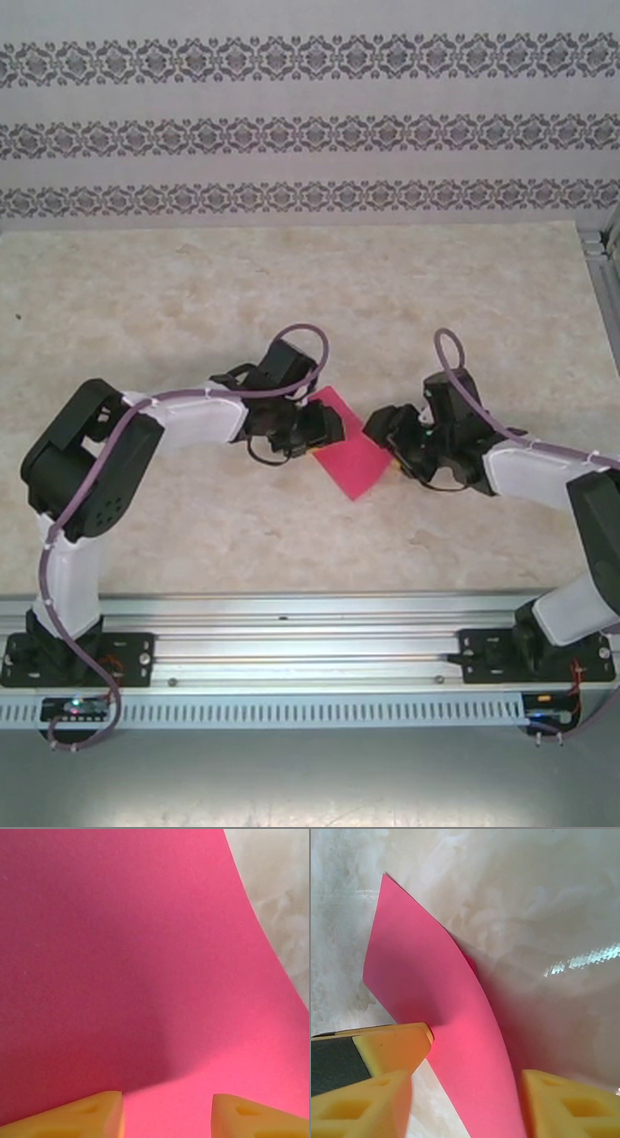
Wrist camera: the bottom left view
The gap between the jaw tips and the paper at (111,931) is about 51 mm.
